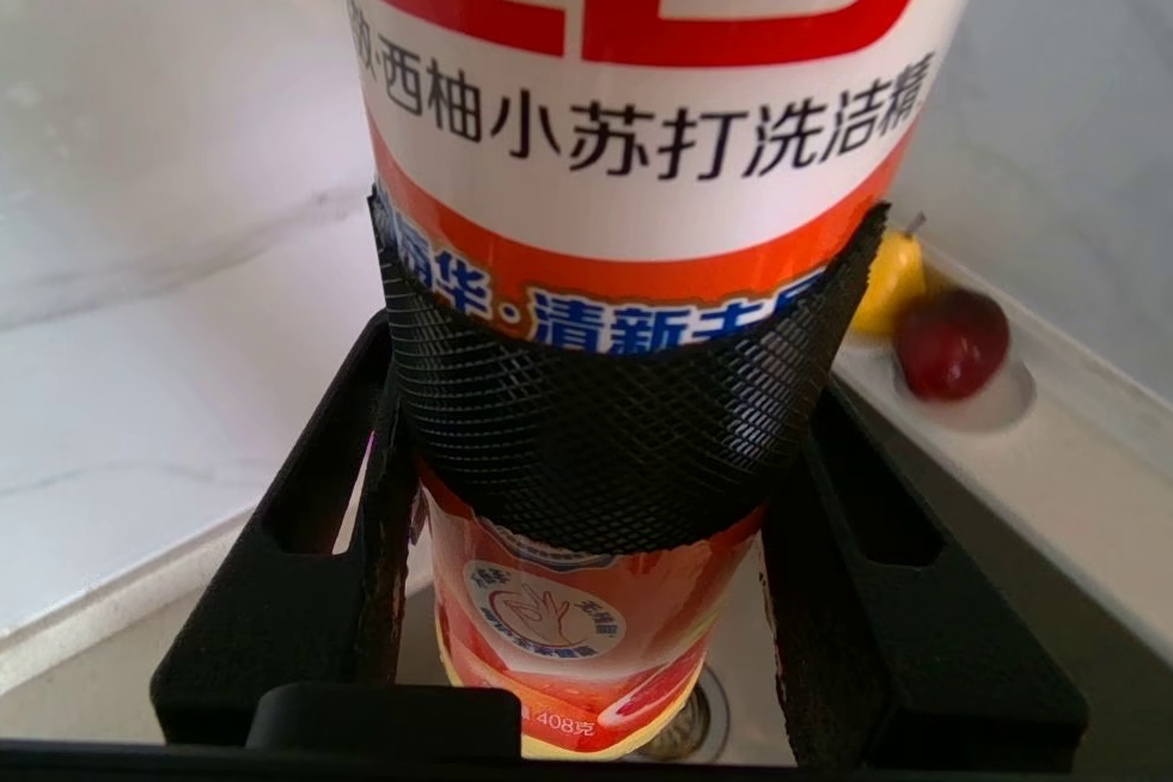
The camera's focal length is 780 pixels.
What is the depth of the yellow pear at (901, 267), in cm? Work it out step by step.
Physical size ~ 10.5 cm
Edges: (877, 336), (920, 214)
Size in pixels = sqrt((920 - 877)**2 + (336 - 214)**2) = 129 px
Depth = focal length * physical size / size in pixels = 780 * 10.5 / 129 = 63.5 cm
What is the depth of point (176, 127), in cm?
38.2
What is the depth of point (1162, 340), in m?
0.53
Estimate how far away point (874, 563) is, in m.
0.08
